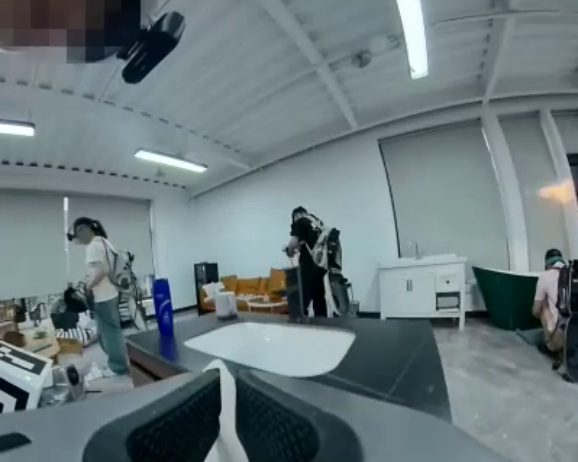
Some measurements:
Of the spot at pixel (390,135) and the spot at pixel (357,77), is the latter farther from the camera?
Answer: no
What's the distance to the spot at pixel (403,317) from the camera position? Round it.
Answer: Somewhere near 2.6 m.
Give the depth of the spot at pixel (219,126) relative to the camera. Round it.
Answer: I'd estimate 3.0 m.
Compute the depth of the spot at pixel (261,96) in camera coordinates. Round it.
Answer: I'd estimate 2.6 m.
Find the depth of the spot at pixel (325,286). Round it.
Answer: Around 2.3 m.
